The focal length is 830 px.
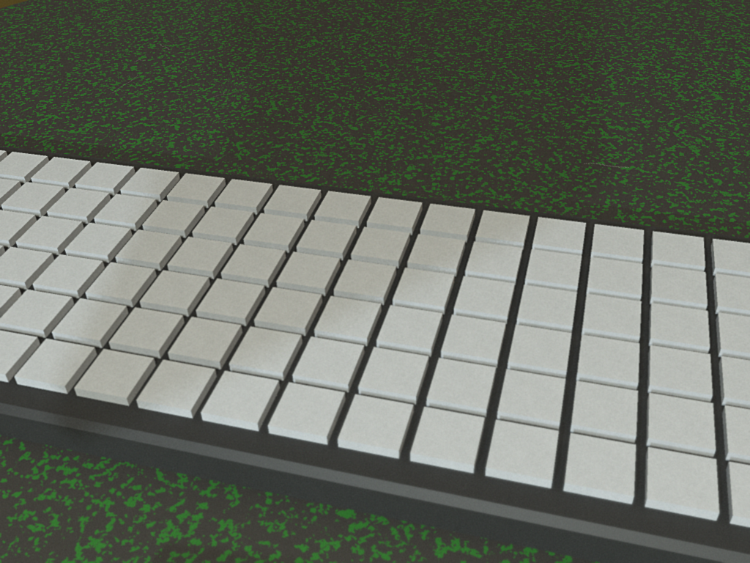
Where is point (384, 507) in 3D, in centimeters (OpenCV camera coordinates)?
(0.2, 5.7, 20.8)

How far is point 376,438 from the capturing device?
0.212 m

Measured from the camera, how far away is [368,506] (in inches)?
8.26

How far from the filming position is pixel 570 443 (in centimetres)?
20.8

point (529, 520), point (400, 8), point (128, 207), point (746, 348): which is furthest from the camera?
point (400, 8)

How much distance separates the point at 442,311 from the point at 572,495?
73 millimetres

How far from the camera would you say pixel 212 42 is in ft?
1.498

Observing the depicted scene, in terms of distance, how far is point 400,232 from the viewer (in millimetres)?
282

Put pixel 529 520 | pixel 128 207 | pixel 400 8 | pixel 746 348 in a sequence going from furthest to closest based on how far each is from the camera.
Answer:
pixel 400 8 > pixel 128 207 > pixel 746 348 > pixel 529 520

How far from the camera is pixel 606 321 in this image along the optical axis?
0.244 m

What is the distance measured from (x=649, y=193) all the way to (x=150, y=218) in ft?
0.625

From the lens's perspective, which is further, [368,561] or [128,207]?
[128,207]

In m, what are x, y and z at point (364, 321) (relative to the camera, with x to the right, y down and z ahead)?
(-0.003, 0.012, 0.247)

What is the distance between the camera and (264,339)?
0.242 metres

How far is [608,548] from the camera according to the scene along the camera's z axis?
0.640ft

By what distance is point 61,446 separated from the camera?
0.231 metres

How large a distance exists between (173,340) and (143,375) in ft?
0.058

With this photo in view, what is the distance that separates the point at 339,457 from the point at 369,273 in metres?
0.072

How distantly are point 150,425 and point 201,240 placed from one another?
0.080 metres

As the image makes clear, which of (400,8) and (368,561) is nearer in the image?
(368,561)

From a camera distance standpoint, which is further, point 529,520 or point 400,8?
point 400,8

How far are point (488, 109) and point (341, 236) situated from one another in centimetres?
13.8

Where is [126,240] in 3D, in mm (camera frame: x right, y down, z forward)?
(-86, -14, 287)
